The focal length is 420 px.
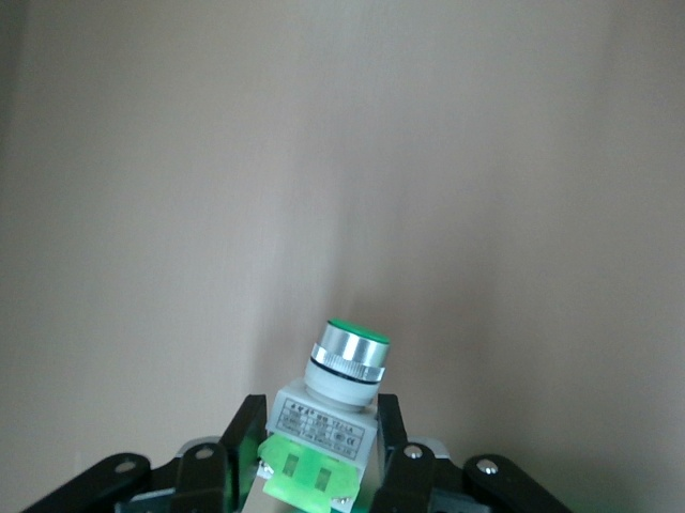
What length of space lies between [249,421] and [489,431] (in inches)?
5.56

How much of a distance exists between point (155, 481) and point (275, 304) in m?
0.125

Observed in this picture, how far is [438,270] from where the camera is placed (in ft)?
0.723

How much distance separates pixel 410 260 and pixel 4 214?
0.223 metres

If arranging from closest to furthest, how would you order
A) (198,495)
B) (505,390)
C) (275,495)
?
(198,495) < (275,495) < (505,390)

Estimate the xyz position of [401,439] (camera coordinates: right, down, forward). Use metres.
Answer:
(0.017, 0.054, 0.125)

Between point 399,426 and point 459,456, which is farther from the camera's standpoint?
point 459,456

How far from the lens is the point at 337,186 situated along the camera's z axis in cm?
22.3

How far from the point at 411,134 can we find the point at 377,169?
0.026 metres

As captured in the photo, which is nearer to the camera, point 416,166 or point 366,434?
point 366,434

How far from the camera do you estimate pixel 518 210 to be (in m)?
0.218

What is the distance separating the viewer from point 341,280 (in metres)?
0.224

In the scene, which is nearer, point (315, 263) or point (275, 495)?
point (275, 495)

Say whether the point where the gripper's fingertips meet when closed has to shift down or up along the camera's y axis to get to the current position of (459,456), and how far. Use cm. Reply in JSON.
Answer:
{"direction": "down", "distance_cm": 4.2}

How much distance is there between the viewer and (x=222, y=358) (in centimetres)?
23.1

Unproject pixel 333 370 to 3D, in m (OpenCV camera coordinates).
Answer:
(-0.004, 0.039, 0.149)

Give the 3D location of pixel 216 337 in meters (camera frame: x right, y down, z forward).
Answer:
(-0.072, 0.043, 0.231)

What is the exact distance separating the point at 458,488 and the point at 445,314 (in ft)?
0.392

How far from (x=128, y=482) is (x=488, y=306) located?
0.177 meters

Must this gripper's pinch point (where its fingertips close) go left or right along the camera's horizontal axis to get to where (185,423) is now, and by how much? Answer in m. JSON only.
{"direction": "left", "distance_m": 0.079}

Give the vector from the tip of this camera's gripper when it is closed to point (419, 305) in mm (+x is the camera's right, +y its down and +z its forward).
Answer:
(49, -39, 57)

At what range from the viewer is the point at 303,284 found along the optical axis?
22.6 cm

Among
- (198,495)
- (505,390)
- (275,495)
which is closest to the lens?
(198,495)

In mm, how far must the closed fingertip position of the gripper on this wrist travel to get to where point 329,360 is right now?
30

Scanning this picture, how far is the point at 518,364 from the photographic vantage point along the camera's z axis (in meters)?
0.218

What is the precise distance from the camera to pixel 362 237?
0.222m

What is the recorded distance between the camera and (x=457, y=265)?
8.65 inches
